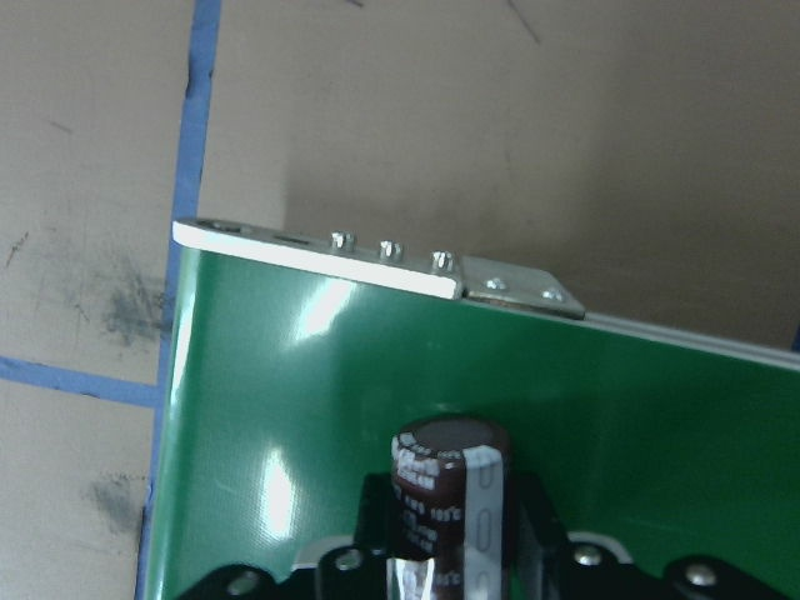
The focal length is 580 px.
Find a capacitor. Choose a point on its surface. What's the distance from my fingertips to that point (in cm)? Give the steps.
Where the fingertips would meet: pixel (448, 509), depth: about 16.0 cm
Capacitor: pixel (451, 461), depth: about 13.7 cm
Forward = object depth - fingertip depth = 13.7 - 16.0 = -2.3 cm
Right of the fingertips: about -0.1 cm
Down from the fingertips: about -2.0 cm
Total distance = sqrt(forward^2 + right^2 + down^2) = sqrt((-2.3)^2 + (-0.1)^2 + (-2.0)^2) = 3.0 cm
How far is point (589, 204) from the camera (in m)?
0.21
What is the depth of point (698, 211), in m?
0.21
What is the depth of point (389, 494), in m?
0.14
